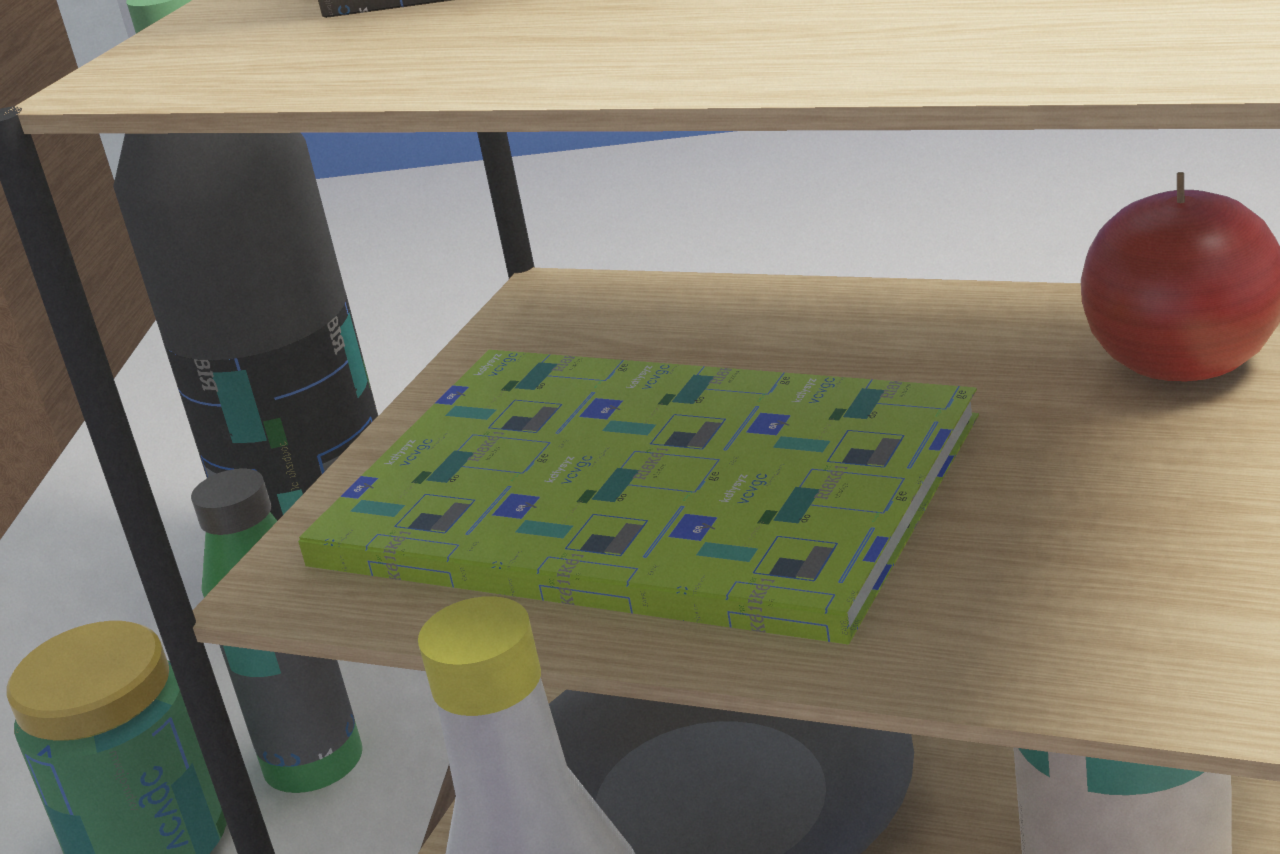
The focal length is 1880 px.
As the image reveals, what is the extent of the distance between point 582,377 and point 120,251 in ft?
5.83

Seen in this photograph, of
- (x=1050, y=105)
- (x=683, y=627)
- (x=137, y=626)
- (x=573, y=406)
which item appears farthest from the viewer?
(x=137, y=626)

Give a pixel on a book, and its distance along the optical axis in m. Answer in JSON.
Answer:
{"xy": [655, 490], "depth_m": 0.617}

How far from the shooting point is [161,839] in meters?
0.77

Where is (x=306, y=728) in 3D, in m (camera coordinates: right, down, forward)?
(-0.143, 0.129, 0.806)

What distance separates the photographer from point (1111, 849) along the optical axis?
0.64 meters

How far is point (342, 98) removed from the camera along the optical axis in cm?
49.1

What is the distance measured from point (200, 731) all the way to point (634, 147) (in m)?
0.87

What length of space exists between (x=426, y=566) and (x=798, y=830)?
8.47 inches

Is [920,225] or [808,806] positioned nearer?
[808,806]

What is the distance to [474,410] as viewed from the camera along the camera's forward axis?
685 mm

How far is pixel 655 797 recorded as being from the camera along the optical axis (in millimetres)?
766

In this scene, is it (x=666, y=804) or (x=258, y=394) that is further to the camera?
(x=258, y=394)

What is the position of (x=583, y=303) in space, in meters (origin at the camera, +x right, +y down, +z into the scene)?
(-0.023, -0.051, 0.775)

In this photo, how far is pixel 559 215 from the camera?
4.387 ft

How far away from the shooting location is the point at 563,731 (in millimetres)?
794

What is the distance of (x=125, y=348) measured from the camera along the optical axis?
91.99 inches

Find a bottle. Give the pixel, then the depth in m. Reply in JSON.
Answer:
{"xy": [268, 684], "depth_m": 0.792}

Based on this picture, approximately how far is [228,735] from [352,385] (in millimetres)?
285
